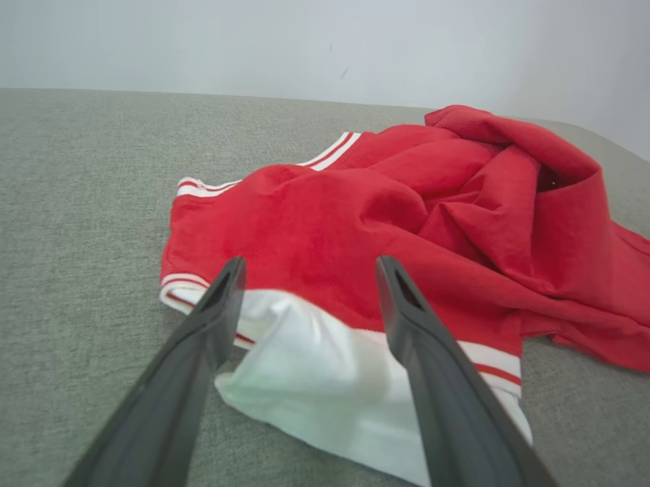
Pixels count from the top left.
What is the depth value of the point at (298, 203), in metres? 0.157m
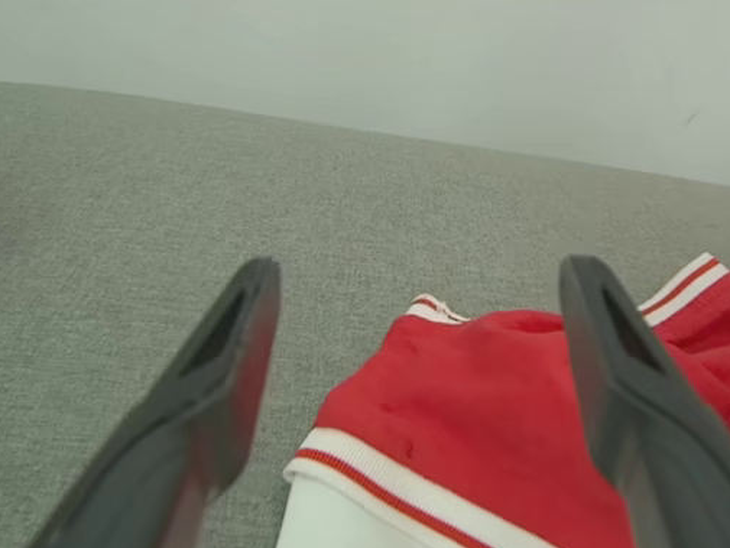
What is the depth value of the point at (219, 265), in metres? 0.282m
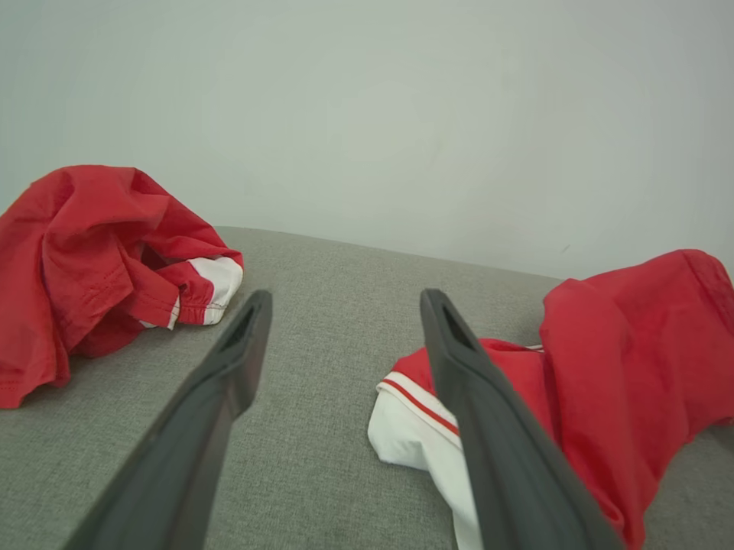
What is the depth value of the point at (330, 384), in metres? 0.253m
